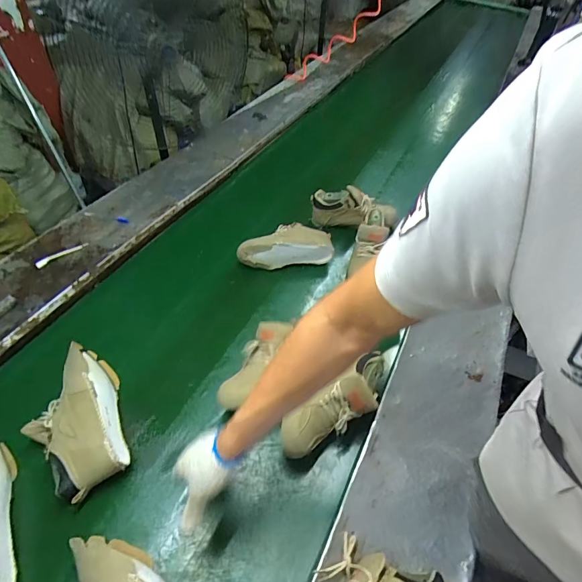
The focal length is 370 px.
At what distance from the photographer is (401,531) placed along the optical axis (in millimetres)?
629

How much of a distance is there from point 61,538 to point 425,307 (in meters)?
0.712

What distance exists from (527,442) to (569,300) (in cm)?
32.3

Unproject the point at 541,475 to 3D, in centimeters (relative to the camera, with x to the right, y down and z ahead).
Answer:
(28.0, 20.6, 41.8)

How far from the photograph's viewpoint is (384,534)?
622mm

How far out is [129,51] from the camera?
1.267 meters

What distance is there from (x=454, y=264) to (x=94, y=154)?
2.398 m

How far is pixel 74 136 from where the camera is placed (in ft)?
6.960

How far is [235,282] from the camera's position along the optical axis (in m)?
1.026

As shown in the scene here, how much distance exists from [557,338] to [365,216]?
94.7cm

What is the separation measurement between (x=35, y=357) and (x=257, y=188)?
3.339ft

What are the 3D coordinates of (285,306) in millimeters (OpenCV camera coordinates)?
(-15, 42, 984)

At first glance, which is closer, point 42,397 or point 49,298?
point 42,397

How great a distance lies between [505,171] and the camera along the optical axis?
209mm

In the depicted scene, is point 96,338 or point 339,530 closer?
point 339,530

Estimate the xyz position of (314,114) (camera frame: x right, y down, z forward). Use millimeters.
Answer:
(111, -827, 1748)

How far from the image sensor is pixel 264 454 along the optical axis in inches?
29.33

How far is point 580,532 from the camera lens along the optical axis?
383 millimetres

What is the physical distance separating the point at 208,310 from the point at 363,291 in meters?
0.662

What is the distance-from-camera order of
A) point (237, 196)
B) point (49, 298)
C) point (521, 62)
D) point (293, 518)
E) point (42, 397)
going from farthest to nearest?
1. point (521, 62)
2. point (237, 196)
3. point (49, 298)
4. point (42, 397)
5. point (293, 518)

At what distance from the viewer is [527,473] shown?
438mm

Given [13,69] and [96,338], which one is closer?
[96,338]

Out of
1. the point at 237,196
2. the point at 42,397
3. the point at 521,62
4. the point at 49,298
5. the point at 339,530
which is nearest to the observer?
the point at 339,530
